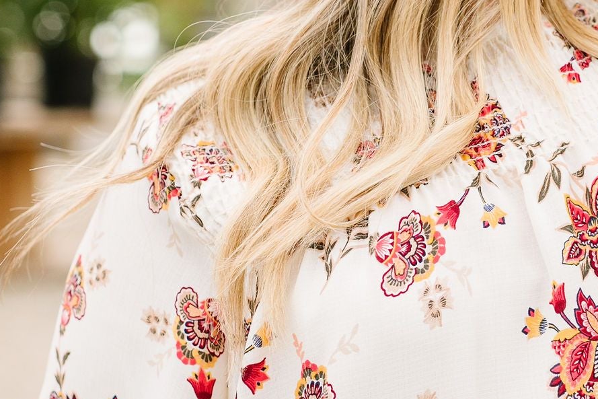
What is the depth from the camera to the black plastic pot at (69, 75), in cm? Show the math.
Opposite edges: (66, 41), (66, 109)
Physical size across the view: about 33.0 cm
Size in the image = 109 - 41 = 68 px
Focal length: about 1700 px
Depth = focal length * physical size / size in the image = 1700 * 33.0 / 68 = 825.0 cm
